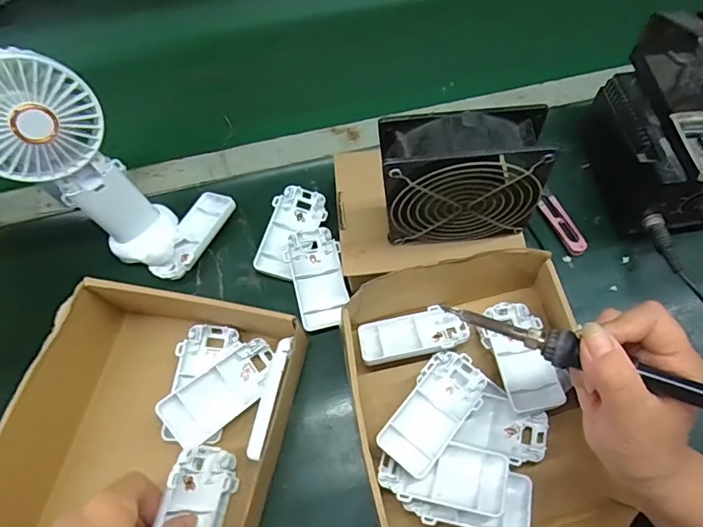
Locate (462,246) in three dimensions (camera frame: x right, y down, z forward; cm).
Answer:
(9.8, -1.5, 40.2)

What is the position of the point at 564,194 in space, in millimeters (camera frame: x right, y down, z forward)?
(237, -77, 496)

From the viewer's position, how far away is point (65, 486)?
0.40 m

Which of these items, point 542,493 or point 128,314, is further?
point 128,314

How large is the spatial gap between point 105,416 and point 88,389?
0.091 ft

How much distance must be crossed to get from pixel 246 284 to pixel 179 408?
0.13 metres

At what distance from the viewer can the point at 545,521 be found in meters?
0.35

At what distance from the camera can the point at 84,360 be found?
416mm

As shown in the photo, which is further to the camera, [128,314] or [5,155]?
[128,314]

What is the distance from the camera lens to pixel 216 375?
40.0 cm

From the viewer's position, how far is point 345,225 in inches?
16.66

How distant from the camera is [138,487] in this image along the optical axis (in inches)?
13.23

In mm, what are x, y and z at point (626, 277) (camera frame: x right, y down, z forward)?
(275, 14, 438)

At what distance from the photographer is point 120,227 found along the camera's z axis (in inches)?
17.87

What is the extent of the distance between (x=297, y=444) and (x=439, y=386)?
126 millimetres

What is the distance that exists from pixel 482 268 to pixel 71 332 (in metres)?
0.33

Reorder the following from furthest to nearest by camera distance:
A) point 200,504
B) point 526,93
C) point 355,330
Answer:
point 526,93 > point 355,330 > point 200,504

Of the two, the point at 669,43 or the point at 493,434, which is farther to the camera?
the point at 669,43

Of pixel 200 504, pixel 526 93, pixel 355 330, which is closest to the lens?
pixel 200 504

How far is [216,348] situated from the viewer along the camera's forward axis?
433 millimetres

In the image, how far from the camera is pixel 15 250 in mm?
499

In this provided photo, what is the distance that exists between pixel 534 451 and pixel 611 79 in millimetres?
362

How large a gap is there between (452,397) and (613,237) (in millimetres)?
244
